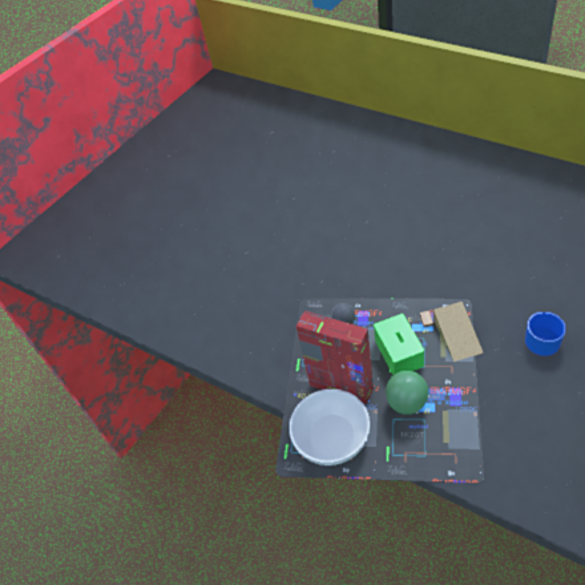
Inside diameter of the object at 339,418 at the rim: 0.12m
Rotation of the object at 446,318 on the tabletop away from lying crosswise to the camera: 77°
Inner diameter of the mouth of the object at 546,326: 0.06m
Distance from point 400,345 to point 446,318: 0.11m
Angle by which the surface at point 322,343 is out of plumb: 0°
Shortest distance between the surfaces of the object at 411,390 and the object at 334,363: 0.03m
